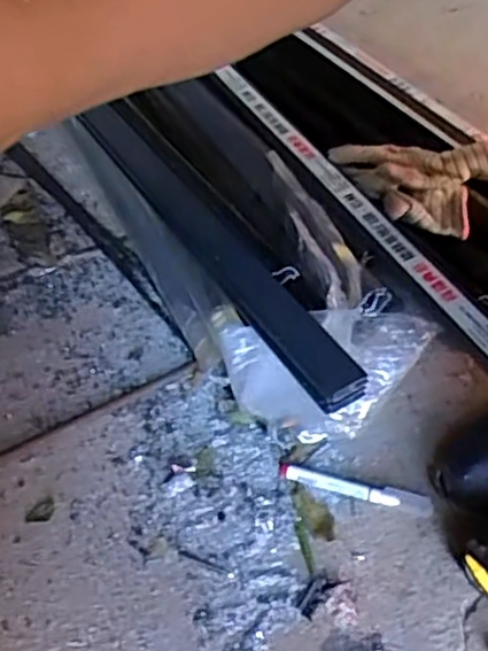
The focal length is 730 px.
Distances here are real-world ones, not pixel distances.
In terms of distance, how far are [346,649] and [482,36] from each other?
85.5cm

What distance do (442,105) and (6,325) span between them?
2.297ft

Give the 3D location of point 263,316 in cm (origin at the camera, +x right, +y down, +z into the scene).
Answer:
(1.7, -0.8, 63.2)

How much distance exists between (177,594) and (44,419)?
22.9cm

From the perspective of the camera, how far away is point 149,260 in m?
0.793

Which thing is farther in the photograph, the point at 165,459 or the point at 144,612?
the point at 165,459

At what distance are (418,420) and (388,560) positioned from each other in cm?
14.6

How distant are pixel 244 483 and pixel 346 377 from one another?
14.3 cm

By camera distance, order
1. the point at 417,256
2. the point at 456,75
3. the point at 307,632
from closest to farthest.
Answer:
1. the point at 307,632
2. the point at 417,256
3. the point at 456,75

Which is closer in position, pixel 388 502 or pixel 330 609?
pixel 330 609

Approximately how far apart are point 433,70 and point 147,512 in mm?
752

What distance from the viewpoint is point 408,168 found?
82.2 centimetres

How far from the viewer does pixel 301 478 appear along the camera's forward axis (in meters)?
0.633

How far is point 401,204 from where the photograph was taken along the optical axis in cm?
80.6

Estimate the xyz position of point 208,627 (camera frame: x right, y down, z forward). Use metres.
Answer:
(-0.027, 0.229, 0.560)

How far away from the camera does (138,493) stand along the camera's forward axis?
64.9cm

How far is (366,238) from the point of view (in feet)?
2.581

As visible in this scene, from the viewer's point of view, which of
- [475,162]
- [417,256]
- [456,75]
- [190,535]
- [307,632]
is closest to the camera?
[307,632]

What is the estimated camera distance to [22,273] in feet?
2.792

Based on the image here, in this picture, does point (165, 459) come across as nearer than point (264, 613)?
No

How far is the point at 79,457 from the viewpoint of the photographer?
0.678 metres

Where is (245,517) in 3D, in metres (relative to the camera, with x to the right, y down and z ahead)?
(0.001, 0.162, 0.619)

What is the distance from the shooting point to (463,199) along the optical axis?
83.7 cm
